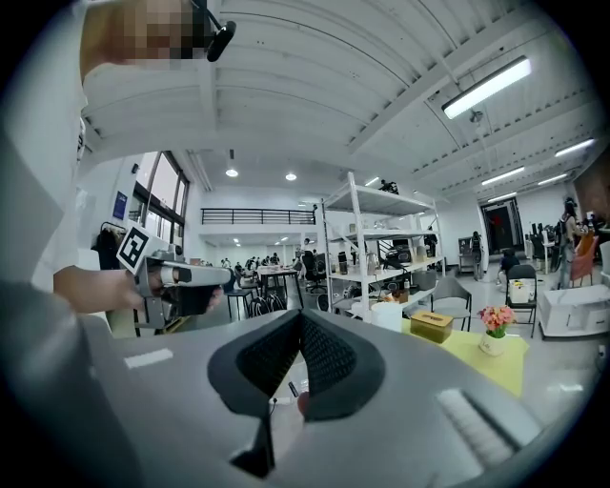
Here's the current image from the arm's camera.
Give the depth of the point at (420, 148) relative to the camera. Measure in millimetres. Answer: About 1894 mm.
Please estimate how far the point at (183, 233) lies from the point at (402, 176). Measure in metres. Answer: About 7.815 m, straight-line.
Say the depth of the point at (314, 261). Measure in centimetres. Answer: Roughly 402.5 cm.
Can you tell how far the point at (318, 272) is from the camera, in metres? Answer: I'd say 3.829 m.
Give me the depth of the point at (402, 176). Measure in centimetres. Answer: 265.3 cm, roughly.
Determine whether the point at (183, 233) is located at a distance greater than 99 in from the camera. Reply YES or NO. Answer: YES
